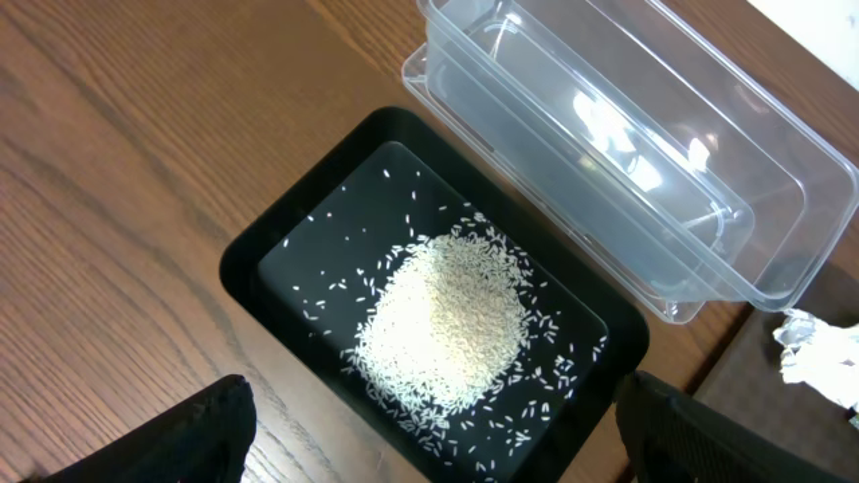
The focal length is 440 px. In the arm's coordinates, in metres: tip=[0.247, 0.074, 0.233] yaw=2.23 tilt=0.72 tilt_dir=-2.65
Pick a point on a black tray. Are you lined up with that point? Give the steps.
Black tray: at (344, 188)
Where the gripper would land if lowered straight down: (383, 365)
Gap right in the picture ≈ -0.037 m
Gap up in the picture ≈ 0.138 m
Picture right, in the arm's axes = (cos(yaw), sin(yaw)) = (cos(2.23), sin(2.23)) = (-0.612, 0.790)
Picture up, in the arm's axes = (-sin(yaw), cos(yaw)) = (-0.790, -0.612)
Move = gap right × picture right + gap up × picture up = -0.037 × (-0.612, 0.790) + 0.138 × (-0.790, -0.612) = (-0.086, -0.114) m
Goal = tip + move = (0.247, 0.074) + (-0.086, -0.114) = (0.161, -0.040) m
Distance to move = √((-0.086)² + (-0.114)²) = 0.143 m
Lined up (within 0.02 m)? 0.143 ≥ 0.02, so no
